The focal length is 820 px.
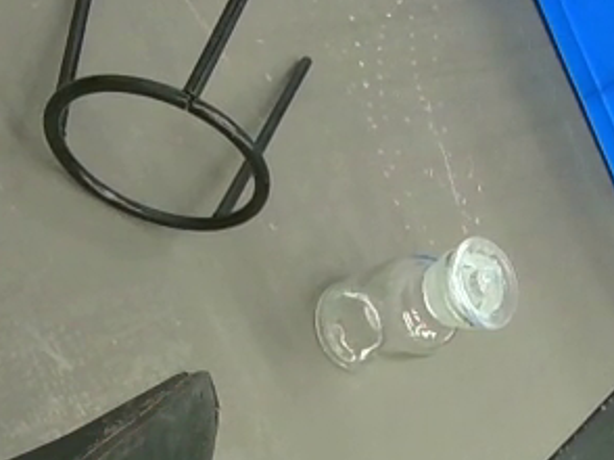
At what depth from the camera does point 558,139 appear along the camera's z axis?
0.551 metres

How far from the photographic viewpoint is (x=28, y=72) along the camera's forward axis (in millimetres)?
336

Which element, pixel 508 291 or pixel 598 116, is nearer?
pixel 508 291

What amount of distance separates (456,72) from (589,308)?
0.175 meters

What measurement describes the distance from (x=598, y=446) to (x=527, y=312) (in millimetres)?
96

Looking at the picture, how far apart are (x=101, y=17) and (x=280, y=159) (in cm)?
9.8

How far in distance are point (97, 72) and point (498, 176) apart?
24.9cm

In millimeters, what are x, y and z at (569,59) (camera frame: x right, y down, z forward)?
(189, -124, 578)

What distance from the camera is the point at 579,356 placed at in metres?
0.493

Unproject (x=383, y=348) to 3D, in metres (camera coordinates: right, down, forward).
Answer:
(0.035, 0.053, 0.366)

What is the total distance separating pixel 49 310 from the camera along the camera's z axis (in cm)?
31.2

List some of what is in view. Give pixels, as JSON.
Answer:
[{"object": "small clear glass bottle", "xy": [416, 306]}]

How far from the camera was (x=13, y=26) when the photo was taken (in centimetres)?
33.9

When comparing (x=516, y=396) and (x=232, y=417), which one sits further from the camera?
(x=516, y=396)

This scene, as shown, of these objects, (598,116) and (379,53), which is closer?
(379,53)

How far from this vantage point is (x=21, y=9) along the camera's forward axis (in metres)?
0.343

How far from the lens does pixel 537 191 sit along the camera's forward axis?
1.698 ft

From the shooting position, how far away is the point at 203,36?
1.290 ft
